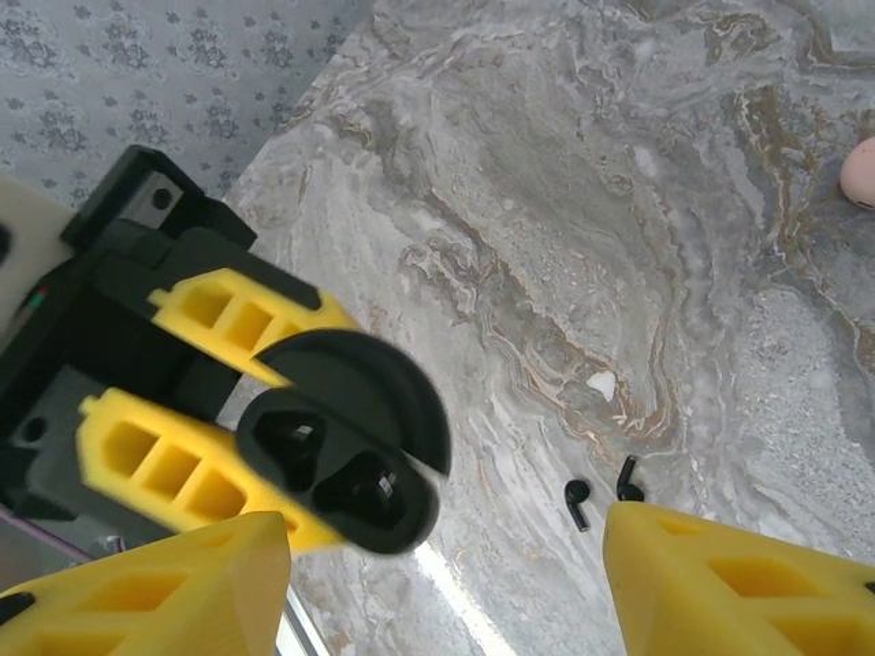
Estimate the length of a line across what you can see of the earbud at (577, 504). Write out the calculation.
Actual size ≈ 3.1 cm
Edges: (577, 480), (577, 528)
Size in pixels = 528 - 480 = 48 px
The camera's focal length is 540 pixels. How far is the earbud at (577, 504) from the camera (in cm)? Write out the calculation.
Depth = focal length · actual size / size in pixels = 540 · 3.1 / 48 = 34.9 cm
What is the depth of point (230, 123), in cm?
68.9
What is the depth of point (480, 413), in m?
0.41
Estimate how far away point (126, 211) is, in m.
0.14
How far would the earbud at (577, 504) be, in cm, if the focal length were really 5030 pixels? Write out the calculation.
Depth = focal length · actual size / size in pixels = 5030 · 3.1 / 48 = 324.9 cm
